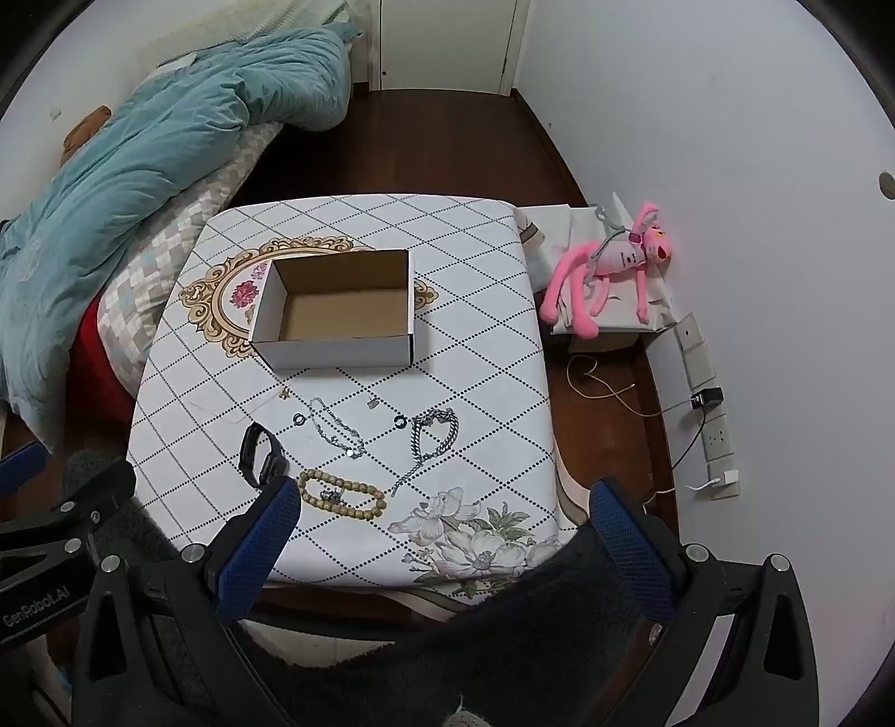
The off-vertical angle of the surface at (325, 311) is 89°.
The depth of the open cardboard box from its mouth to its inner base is 7 cm.
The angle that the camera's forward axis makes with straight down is 26°.
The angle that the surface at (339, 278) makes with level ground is 86°.
